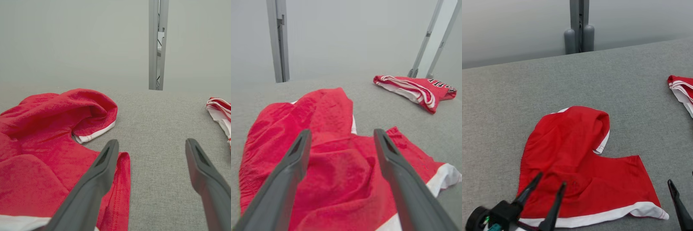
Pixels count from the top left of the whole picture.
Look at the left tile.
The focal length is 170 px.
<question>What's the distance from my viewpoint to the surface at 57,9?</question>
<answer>That's 0.697 metres.</answer>
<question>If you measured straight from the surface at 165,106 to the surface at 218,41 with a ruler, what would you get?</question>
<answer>It comes to 0.421 metres.</answer>
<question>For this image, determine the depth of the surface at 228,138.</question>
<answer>Looks like 0.217 metres.</answer>
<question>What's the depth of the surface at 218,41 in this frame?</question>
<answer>Looks like 0.551 metres.</answer>
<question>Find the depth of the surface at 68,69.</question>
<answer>Around 0.832 metres.</answer>
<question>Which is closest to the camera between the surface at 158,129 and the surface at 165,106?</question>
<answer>The surface at 158,129, I think.</answer>
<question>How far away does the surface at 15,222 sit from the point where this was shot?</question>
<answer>Somewhere near 0.165 metres.</answer>
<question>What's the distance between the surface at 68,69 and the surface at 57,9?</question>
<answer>Approximately 0.243 metres.</answer>
